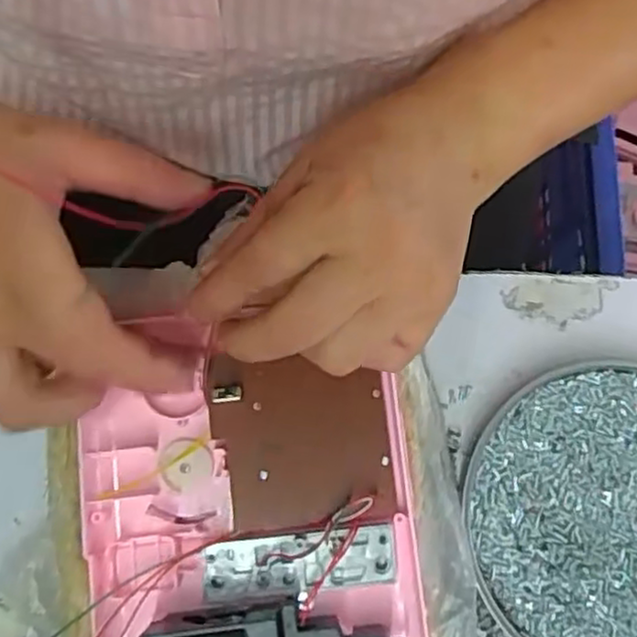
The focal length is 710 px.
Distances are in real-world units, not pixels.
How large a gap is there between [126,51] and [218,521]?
191 mm

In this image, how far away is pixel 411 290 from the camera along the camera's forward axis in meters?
0.266

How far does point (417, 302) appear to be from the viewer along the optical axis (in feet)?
0.886

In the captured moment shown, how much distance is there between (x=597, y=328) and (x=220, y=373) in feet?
0.600

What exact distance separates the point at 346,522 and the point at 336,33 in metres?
0.190

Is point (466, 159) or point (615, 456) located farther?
point (615, 456)

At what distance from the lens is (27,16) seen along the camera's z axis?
256 mm

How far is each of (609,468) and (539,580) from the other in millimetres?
59

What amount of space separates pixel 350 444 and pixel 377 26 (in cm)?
16.6

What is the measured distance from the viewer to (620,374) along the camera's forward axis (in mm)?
321

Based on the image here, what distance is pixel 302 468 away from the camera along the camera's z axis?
298mm

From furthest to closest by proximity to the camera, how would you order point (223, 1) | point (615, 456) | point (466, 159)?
point (615, 456)
point (466, 159)
point (223, 1)

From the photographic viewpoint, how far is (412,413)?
29.9 centimetres

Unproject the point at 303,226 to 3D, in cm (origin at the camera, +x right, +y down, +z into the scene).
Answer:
(-0.5, -3.3, 25.5)

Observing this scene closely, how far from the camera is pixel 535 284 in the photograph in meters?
0.349

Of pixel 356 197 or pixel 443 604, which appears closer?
pixel 356 197

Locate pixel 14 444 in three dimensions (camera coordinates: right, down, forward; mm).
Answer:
(-142, 59, 337)

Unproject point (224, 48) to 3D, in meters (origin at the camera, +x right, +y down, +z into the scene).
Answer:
(-0.035, -0.100, 0.264)

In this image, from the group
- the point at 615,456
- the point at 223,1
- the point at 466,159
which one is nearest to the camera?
the point at 223,1

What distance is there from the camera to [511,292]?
0.348 m

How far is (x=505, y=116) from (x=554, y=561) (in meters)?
0.195

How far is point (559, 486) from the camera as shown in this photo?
0.322 m

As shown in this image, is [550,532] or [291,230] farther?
[550,532]
